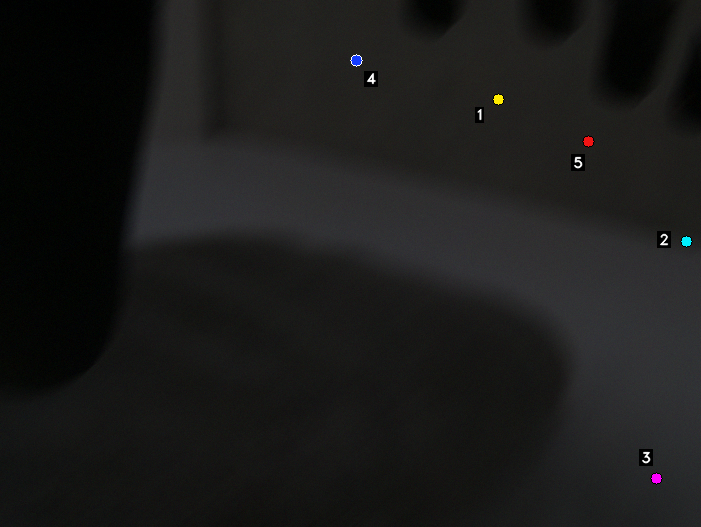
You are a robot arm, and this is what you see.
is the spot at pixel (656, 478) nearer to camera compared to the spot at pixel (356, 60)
Yes.
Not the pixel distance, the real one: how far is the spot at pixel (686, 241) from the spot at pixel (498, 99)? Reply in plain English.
The real-world distance between the spot at pixel (686, 241) and the spot at pixel (498, 99) is approximately 226 mm.
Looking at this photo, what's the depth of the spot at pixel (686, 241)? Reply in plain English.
The z-distance from the camera to the spot at pixel (686, 241) is 567 mm.
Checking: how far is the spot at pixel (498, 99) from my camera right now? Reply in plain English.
Looking through the camera, the spot at pixel (498, 99) is about 655 mm away.
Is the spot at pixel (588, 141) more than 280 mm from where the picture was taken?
Yes.
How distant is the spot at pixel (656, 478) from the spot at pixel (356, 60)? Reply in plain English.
Between the spot at pixel (356, 60) and the spot at pixel (656, 478), the distance is 605 mm.
